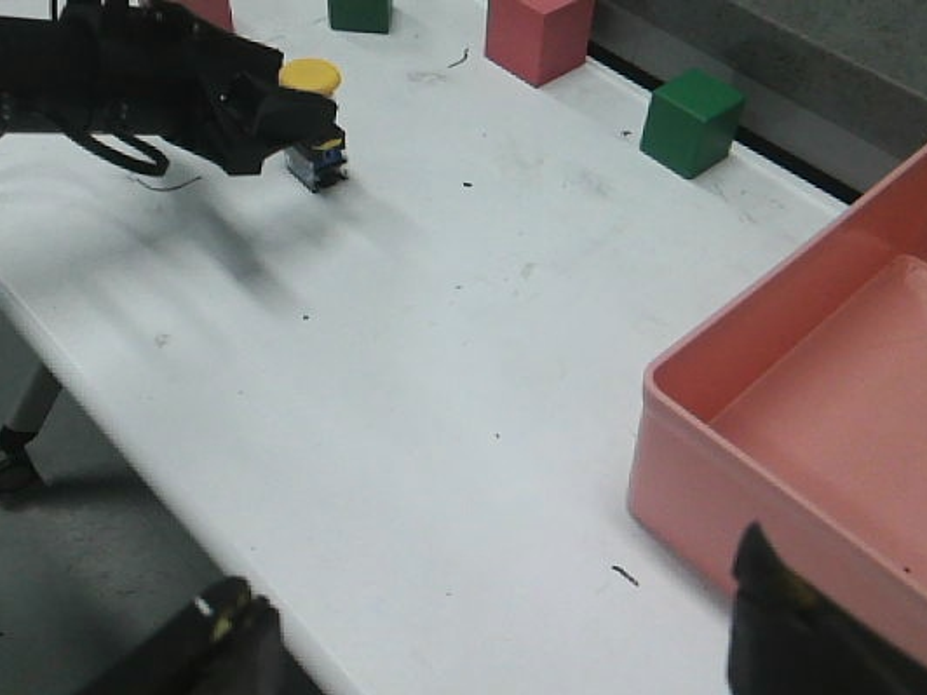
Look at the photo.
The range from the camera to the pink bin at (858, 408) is 0.492 meters.
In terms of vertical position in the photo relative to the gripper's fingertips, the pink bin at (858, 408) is further up.
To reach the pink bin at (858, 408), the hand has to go right.
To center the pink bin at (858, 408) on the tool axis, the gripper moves 0.208 meters right and 0.107 meters down.
